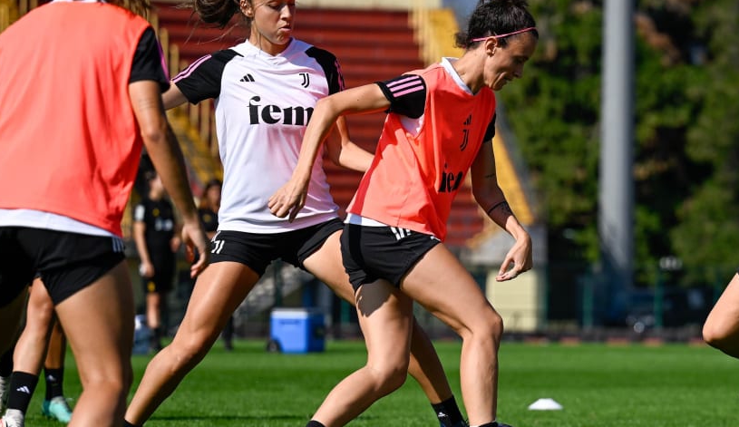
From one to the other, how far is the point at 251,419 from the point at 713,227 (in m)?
37.0

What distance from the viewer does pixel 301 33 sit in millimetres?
38720

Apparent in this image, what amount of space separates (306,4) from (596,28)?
441 inches

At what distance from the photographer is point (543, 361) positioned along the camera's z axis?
63.7ft

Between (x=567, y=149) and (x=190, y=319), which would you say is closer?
(x=190, y=319)

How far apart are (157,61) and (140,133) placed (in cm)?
24

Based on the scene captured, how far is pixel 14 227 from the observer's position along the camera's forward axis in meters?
4.56

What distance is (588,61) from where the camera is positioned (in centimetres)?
4778

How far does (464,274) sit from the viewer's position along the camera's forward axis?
6271 mm

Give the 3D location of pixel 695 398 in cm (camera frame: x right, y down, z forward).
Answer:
(294, 166, 1281)

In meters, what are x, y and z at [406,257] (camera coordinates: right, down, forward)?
(0.16, 0.19, 6.15)

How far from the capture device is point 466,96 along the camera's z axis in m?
6.32

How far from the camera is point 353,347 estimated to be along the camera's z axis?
867 inches

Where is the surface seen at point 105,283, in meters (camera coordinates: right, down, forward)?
(-0.84, 0.22, 4.58)

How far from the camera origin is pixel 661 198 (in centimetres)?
4974

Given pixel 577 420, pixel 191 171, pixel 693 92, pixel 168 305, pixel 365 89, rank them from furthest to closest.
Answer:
pixel 693 92
pixel 191 171
pixel 168 305
pixel 577 420
pixel 365 89

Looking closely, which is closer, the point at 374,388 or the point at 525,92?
the point at 374,388

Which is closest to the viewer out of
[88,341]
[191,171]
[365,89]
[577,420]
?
[88,341]

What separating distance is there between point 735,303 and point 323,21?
34996mm

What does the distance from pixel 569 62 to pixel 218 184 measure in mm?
32635

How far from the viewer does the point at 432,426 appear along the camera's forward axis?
950 centimetres

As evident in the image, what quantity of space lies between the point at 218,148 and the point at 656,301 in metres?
24.6
